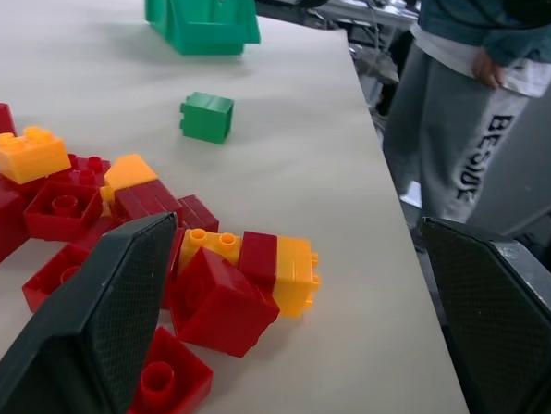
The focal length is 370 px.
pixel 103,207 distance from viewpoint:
20.2cm.
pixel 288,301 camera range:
17.5cm.
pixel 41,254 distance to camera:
18.9cm.
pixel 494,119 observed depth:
87.5cm.
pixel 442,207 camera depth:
100.9cm.
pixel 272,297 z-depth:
16.5cm.
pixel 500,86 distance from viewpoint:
83.1cm.
